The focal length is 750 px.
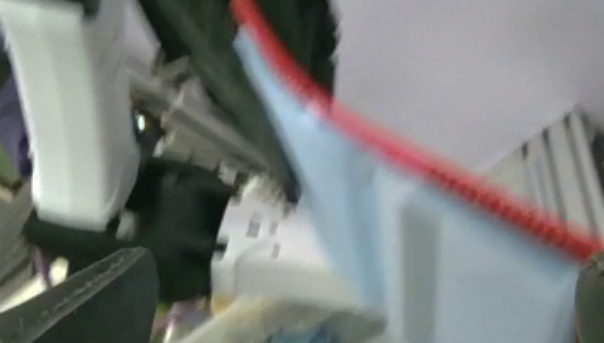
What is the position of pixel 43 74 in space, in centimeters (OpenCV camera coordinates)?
(-14.2, -5.4, 43.0)

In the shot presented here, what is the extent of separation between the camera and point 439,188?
0.608ft

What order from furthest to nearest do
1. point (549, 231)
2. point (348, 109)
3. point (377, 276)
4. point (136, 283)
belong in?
point (348, 109)
point (377, 276)
point (549, 231)
point (136, 283)

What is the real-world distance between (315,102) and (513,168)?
664mm

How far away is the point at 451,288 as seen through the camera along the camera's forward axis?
203mm

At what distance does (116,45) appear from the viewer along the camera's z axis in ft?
1.427

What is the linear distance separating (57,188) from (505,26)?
0.468 m

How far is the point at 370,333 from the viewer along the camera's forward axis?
2.898 ft

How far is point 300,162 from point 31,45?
0.776ft

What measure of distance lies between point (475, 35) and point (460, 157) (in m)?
0.171

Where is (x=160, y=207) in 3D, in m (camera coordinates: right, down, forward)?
(-0.097, 0.025, 0.535)

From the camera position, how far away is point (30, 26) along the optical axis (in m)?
0.403

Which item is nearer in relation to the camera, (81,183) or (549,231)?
(549,231)

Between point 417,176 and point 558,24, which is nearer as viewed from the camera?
point 417,176

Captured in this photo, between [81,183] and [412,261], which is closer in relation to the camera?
[412,261]

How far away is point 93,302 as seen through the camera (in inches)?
4.75

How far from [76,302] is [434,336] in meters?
0.134

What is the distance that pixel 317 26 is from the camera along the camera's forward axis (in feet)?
0.989

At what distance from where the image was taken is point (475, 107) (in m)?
0.819

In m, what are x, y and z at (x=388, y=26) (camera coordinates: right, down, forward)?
(0.090, -0.148, 0.761)

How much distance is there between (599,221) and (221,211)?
1.188ft

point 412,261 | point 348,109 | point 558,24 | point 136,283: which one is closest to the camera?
point 136,283

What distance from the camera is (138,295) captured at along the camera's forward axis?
0.143m
